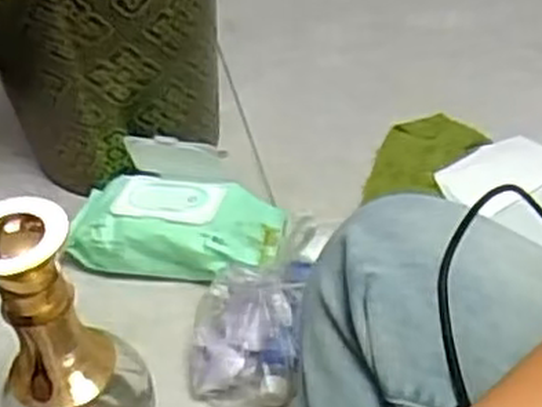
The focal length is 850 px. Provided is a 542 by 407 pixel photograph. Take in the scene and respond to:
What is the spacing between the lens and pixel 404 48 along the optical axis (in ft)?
3.351

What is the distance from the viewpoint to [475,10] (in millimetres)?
1070

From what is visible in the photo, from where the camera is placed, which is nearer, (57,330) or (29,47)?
(57,330)

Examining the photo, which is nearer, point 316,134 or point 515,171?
point 515,171

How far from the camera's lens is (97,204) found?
81.0cm

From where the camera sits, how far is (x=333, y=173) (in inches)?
35.31

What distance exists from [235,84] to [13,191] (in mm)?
264

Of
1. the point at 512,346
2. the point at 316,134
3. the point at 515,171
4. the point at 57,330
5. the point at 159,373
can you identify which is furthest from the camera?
the point at 316,134

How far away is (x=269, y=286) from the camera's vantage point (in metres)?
0.694

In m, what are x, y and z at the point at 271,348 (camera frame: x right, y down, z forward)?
(0.001, 0.116, 0.695)

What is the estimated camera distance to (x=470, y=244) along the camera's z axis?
0.487 m

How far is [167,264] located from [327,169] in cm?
21.4

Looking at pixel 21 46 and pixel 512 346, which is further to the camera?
pixel 21 46

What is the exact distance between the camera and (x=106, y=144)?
2.693 ft

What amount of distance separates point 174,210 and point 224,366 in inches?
6.27

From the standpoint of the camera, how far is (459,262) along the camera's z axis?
0.477 metres

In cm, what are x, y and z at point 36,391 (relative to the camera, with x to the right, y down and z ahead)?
(-15.2, 12.3, 59.2)

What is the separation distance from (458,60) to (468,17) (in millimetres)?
100

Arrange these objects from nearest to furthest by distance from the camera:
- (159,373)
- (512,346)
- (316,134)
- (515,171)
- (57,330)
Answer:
1. (512,346)
2. (57,330)
3. (159,373)
4. (515,171)
5. (316,134)

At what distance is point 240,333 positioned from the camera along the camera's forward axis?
2.258 feet

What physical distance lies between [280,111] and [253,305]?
32.3 cm

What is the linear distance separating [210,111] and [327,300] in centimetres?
41.0

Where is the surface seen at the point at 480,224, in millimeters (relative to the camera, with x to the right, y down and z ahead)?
(127, 13, 503)
